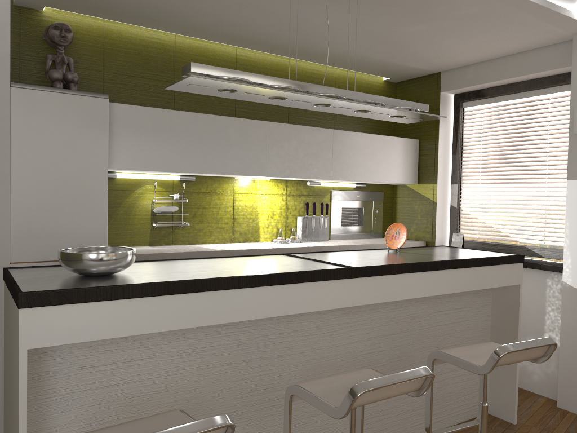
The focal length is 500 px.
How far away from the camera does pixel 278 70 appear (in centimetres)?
431

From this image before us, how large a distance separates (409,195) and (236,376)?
3110 mm

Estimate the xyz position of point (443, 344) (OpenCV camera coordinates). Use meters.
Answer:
(0.99, 0.82, 3.20)

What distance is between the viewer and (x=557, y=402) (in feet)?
11.9

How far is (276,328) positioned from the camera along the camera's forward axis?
8.18 ft

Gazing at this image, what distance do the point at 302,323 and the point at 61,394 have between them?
3.78 feet

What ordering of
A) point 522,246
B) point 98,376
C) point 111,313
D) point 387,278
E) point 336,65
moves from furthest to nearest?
1. point 336,65
2. point 522,246
3. point 387,278
4. point 98,376
5. point 111,313

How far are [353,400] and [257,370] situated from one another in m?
0.87

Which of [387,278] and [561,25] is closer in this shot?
[387,278]

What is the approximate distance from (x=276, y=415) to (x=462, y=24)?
2.74 metres

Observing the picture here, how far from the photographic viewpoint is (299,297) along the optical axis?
2.31 m

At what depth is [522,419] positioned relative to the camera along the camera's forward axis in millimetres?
3410

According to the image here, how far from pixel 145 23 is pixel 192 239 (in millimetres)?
1617

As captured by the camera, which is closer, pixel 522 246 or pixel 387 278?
pixel 387 278

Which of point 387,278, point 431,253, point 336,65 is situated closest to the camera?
point 387,278

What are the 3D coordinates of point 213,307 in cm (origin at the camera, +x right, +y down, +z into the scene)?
(-31, 38, 207)

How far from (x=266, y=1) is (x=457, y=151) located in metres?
2.46

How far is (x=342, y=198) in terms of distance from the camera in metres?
4.75

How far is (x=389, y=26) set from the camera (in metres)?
3.44

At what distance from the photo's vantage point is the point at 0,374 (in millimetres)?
2838

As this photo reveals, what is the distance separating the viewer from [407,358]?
119 inches

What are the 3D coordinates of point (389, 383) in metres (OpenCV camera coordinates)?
(0.35, 0.58, 1.73)

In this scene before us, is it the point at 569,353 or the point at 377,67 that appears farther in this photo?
the point at 377,67
